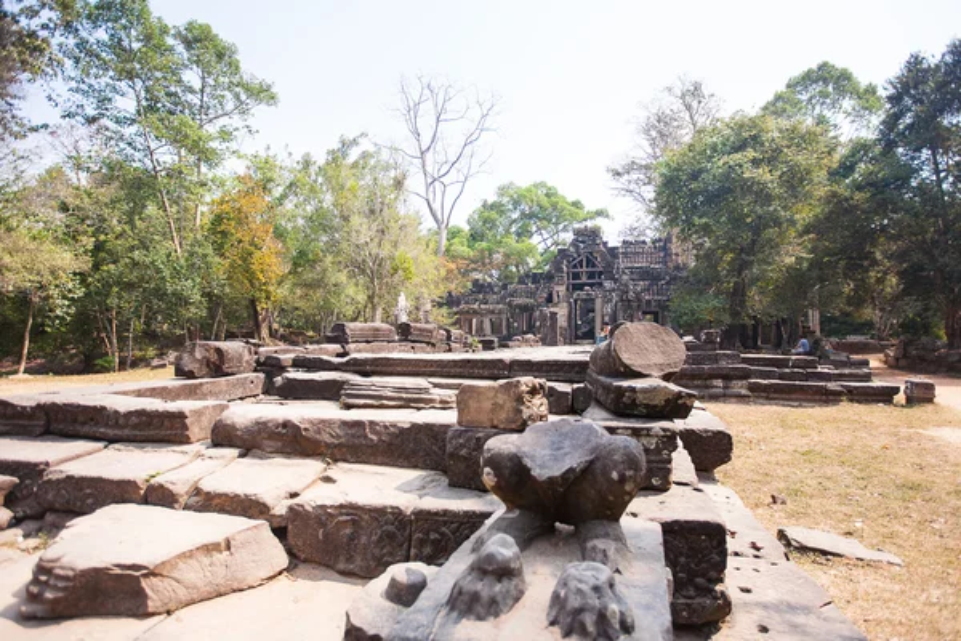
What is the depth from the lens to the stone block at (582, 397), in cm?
460.5
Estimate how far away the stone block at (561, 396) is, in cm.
466.4
